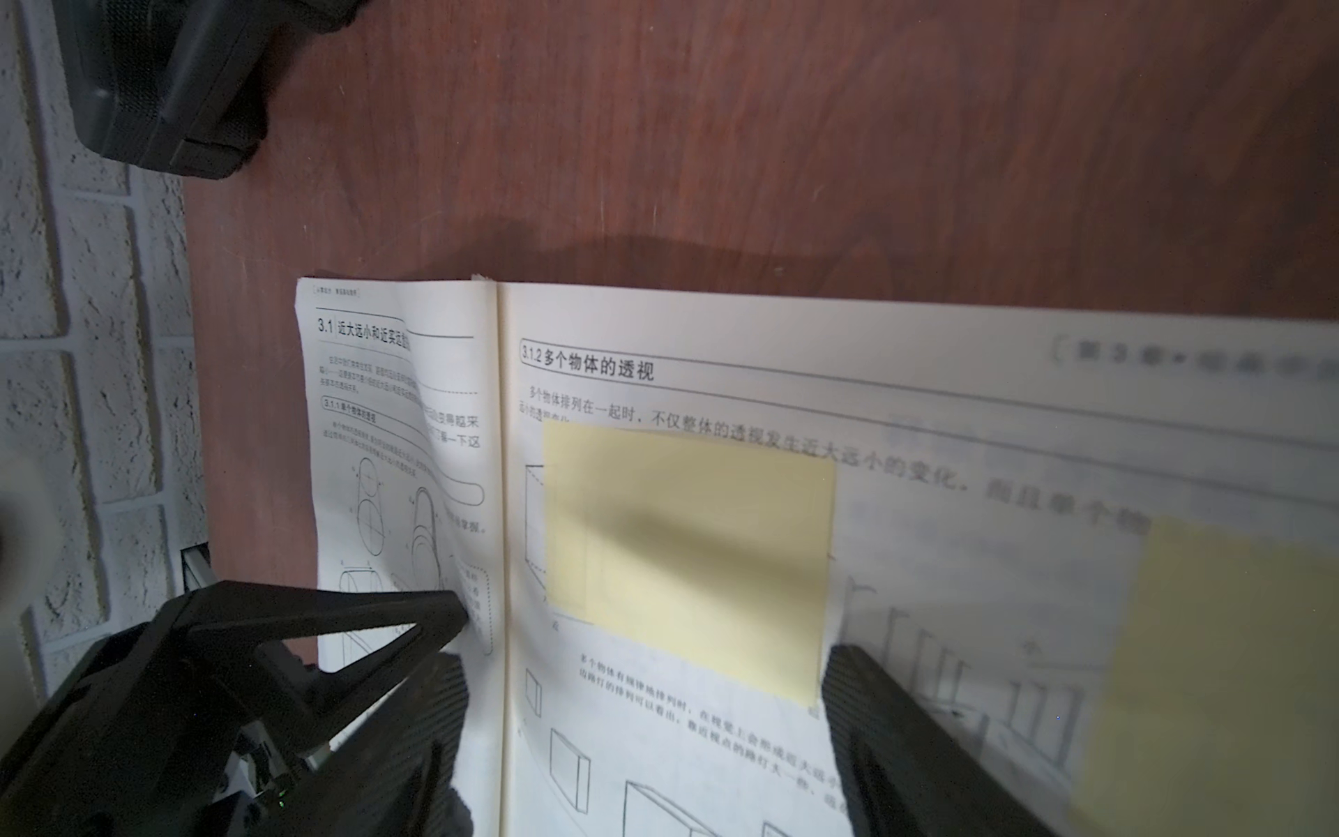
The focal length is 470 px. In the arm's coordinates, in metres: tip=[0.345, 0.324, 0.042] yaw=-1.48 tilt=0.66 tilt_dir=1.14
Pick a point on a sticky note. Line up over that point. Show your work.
Sticky note: pixel (685, 527)
Where the gripper would land: (711, 615)
Error right in the picture ≈ -0.007 m
Error up in the picture ≈ 0.020 m
Picture right, in the arm's axes = (cos(yaw), sin(yaw)) = (cos(-1.48), sin(-1.48)) = (0.091, -0.996)
Picture up, in the arm's axes = (-sin(yaw), cos(yaw)) = (0.996, 0.091)
Move = error right · picture right + error up · picture up = -0.007 · (0.091, -0.996) + 0.020 · (0.996, 0.091) = (0.019, 0.009) m
New position = tip + move = (0.345, 0.324) + (0.019, 0.009) = (0.364, 0.333) m
Distance to move = √(0.019² + 0.009²) = 0.021 m
Already lined up (within 0.02 m)? 0.021 ≥ 0.02, so no
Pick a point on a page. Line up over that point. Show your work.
Page: pixel (406, 524)
Where the gripper would land: (711, 615)
Error right in the picture ≈ -0.152 m
Error up in the picture ≈ -0.015 m (as if seen from straight overhead; perspective puts the point's pixel above the landing spot)
Picture right, in the arm's axes = (cos(yaw), sin(yaw)) = (cos(-1.48), sin(-1.48)) = (0.091, -0.996)
Picture up, in the arm's axes = (-sin(yaw), cos(yaw)) = (0.996, 0.091)
Move = error right · picture right + error up · picture up = -0.152 · (0.091, -0.996) + (-0.015) · (0.996, 0.091) = (-0.029, 0.150) m
New position = tip + move = (0.345, 0.324) + (-0.029, 0.150) = (0.316, 0.474) m
Distance to move = √((-0.029)² + 0.150²) = 0.153 m
Already lined up (within 0.02 m)? 0.153 ≥ 0.02, so no
